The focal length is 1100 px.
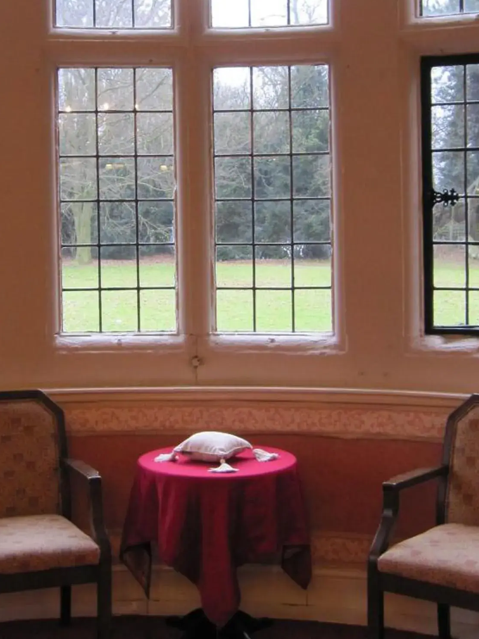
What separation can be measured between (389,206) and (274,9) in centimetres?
105

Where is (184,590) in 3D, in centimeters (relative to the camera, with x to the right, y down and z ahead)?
(-24, 119, 487)

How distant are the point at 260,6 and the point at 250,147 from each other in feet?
2.10

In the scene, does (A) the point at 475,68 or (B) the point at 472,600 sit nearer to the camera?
(B) the point at 472,600

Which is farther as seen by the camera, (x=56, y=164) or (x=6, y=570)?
(x=56, y=164)

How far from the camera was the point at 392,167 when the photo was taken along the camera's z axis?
4.73m

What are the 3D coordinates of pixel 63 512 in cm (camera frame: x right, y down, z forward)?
(-74, 81, 462)

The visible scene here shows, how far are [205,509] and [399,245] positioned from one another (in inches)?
56.4

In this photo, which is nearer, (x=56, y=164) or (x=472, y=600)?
(x=472, y=600)

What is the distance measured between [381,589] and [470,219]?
1655 millimetres

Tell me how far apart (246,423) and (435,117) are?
5.14 ft

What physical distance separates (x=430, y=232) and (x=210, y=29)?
4.38 ft

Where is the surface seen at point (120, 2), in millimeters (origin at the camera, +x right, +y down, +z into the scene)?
(-541, -1443, 4929)

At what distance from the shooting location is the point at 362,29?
15.5 ft

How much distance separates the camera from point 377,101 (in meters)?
4.73

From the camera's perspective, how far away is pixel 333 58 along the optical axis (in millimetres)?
4795

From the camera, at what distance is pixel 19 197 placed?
4.78 m

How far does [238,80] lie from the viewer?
4925mm

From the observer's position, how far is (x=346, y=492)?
480 cm

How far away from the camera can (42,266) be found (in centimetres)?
483

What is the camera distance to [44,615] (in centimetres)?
483
